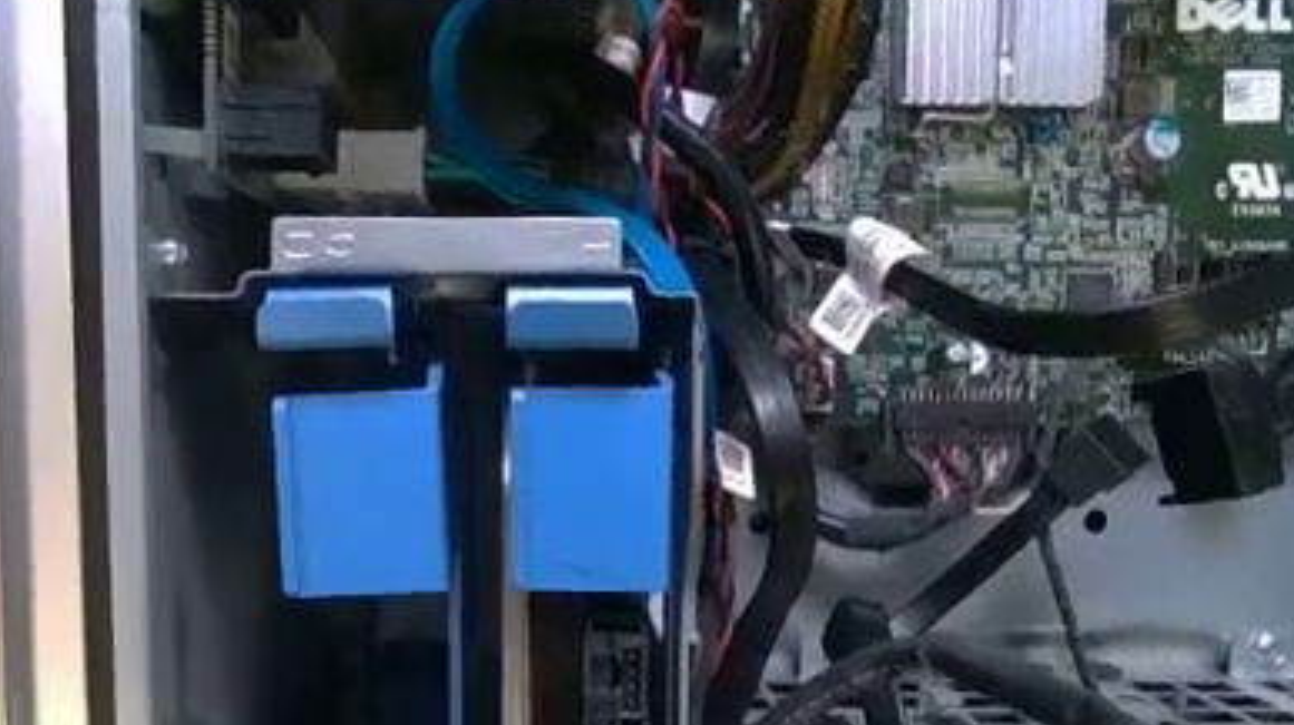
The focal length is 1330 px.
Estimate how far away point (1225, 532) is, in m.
0.319
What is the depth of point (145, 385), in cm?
15.6
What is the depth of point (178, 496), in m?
0.178
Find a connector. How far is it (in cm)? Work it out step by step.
Position in the image: (1212, 415)
Edges: (1197, 365), (1230, 498)
Apparent span = √((1230 - 1197)² + (498 - 365)²) = 137 px
Physical span ≈ 1.4 cm
Distance from the camera = focal length · physical span / apparent span = 1330 · 1.4 / 137 = 13.6 cm
